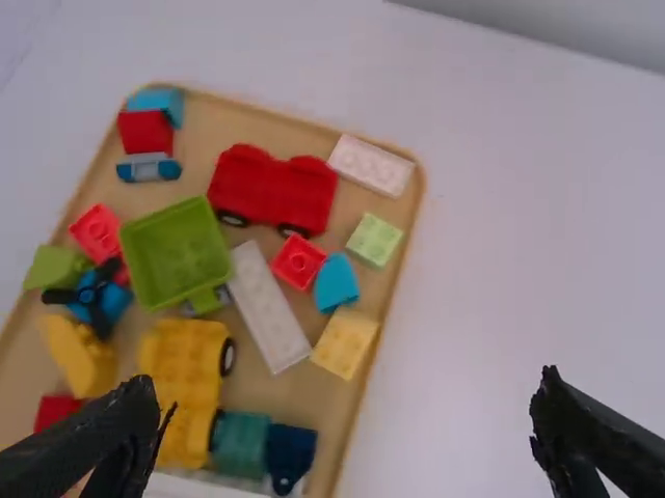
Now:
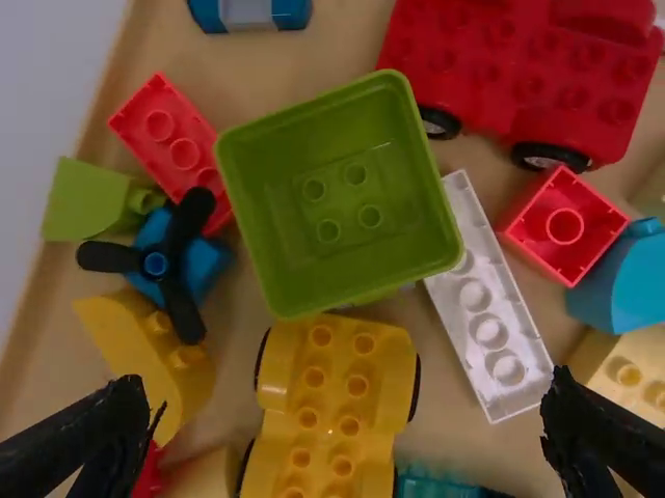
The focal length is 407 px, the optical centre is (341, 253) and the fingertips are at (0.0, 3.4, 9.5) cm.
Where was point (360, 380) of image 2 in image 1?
[195, 352]
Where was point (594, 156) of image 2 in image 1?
[309, 228]
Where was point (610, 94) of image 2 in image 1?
[312, 199]
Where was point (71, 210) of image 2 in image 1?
[41, 270]
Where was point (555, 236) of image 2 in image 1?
[295, 267]
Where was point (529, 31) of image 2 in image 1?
[273, 175]
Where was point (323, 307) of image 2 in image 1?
[165, 301]
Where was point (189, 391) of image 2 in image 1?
[102, 369]
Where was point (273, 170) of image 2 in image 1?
[151, 245]
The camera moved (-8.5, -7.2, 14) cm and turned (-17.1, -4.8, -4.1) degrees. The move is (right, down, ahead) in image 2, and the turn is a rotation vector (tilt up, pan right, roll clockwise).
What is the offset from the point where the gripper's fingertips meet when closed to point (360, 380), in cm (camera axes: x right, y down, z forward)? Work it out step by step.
Match in image 1: (195, 352)
Lens distortion: small
Corrected for the turn = (195, 352) rotated by (17.1, 4.8, 4.1) degrees = (233, 219)
Disparity in y = 219 − 380 = -161 px
Pixels from centre = 219 − 253 = -34 px
Depth = (focal length × move down − pixels from centre × move ahead) / disparity = (407 × (-7.2) − (-34) × 14) / (-161) = (-2930.4 − (-476)) / (-161) = -2454.4 / (-161) = 15.2 cm
Right of the camera = (x − centre x) × depth / focal length = (360 − 341) × 15.2 / 407 = 0.7 cm
Down from the camera = (y − centre y) × depth / focal length = (380 − 253) × 15.2 / 407 = 4.7 cm
From the fingertips = (right, down, depth) − fingertips = (0.7, 4.7, 15.2) − (0.0, 3.4, 9.5) = (0.7, 1.3, 5.7) cm
Between the fingers? no
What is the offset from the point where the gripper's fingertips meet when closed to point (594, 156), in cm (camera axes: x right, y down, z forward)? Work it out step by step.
Match in image 1: (309, 228)
Lens distortion: small
Corrected for the turn = (309, 228) rotated by (17.1, 4.8, 4.1) degrees = (349, 99)
Disparity in x = 349 − 594 = -245 px
Pixels from centre = 349 − 341 = 8 px
Depth = (focal length × move right − pixels from centre × move ahead) / disparity = (407 × (-8.5) − 8 × 14) / (-245) = (-3459.5 − 112) / (-245) = -3571.5 / (-245) = 14.6 cm
Right of the camera = (x − centre x) × depth / focal length = (594 − 341) × 14.6 / 407 = 9.1 cm
Down from the camera = (y − centre y) × depth / focal length = (156 − 253) × 14.6 / 407 = -3.5 cm
From the fingertips = (right, down, depth) − fingertips = (9.1, -3.5, 14.6) − (0.0, 3.4, 9.5) = (9.1, -6.9, 5.1) cm
Between the fingers? no
